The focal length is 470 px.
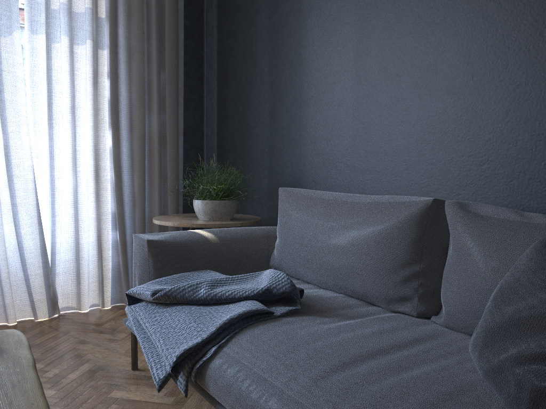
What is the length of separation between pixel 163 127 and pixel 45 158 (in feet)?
2.47

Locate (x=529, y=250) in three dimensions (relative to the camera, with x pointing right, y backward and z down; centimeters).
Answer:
(58, -107, 9)

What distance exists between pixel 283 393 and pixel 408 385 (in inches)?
11.1

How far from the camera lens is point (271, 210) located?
9.09ft

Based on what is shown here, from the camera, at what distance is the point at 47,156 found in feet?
8.99

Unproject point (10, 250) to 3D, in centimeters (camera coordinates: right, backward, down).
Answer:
(-147, -266, 21)

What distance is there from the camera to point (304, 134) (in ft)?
8.13

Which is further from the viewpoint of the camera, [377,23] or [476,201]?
[377,23]

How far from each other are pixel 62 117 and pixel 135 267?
1.25 meters

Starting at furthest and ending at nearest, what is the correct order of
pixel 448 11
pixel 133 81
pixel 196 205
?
pixel 133 81
pixel 196 205
pixel 448 11

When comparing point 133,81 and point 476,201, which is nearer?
point 476,201

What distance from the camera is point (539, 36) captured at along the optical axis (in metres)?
1.47

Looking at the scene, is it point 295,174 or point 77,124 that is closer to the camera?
point 295,174

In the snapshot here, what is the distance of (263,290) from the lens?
1.52 m

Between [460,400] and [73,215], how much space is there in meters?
2.49

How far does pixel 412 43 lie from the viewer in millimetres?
1880

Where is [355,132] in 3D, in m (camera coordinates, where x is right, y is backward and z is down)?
(0.38, -2.16, -0.36)

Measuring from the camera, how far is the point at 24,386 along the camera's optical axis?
2.31 ft

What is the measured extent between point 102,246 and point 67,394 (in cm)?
122

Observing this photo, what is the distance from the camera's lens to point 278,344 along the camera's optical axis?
50.1 inches

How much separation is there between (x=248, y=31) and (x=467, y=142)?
5.64 ft

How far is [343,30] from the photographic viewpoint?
86.9 inches

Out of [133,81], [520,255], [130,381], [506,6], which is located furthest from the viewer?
[133,81]
